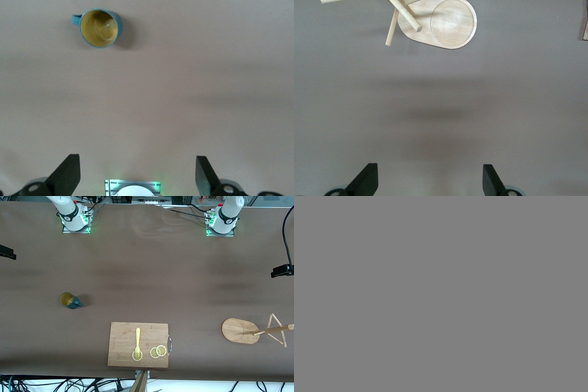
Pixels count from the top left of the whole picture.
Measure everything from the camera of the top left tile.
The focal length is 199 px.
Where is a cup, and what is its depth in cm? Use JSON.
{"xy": [99, 27], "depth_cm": 50.5}
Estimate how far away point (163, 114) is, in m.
0.591
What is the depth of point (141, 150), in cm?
63.8
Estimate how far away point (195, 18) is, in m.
0.495
